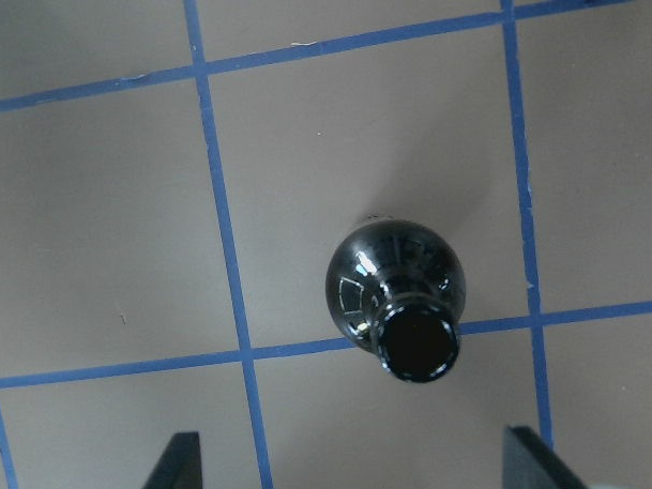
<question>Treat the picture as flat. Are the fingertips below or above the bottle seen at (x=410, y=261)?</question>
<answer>below</answer>
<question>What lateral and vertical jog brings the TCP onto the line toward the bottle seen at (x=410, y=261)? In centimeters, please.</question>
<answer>3.4 right, 5.0 up</answer>
